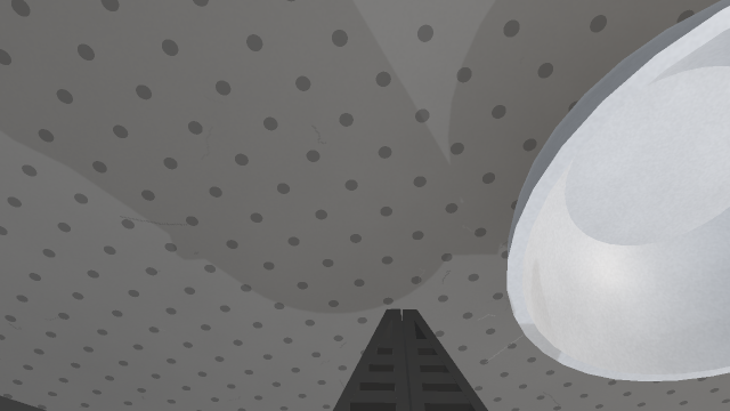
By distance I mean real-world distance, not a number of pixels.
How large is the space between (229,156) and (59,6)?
43 millimetres

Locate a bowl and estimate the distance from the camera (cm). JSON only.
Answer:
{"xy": [634, 216], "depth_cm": 10.1}

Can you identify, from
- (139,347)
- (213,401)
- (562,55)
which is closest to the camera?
(562,55)

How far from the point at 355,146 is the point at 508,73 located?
0.038 meters

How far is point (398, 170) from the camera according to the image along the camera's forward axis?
9.7 cm

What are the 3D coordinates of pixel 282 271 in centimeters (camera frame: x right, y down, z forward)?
(-2.5, 2.0, 11.5)

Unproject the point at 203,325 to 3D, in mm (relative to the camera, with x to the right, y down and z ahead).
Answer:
(-55, 41, 129)

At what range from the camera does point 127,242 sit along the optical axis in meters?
0.108

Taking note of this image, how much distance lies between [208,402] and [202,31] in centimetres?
14.3

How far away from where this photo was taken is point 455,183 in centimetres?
9.9

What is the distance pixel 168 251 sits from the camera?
11.0 cm

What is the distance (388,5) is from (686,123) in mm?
72

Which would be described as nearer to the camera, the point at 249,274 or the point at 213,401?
the point at 249,274

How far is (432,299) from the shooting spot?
0.123m

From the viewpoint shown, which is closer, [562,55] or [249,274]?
[562,55]

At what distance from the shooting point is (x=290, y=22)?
0.253 feet

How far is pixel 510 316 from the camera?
12.9 centimetres

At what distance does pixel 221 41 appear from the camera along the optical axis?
0.259ft
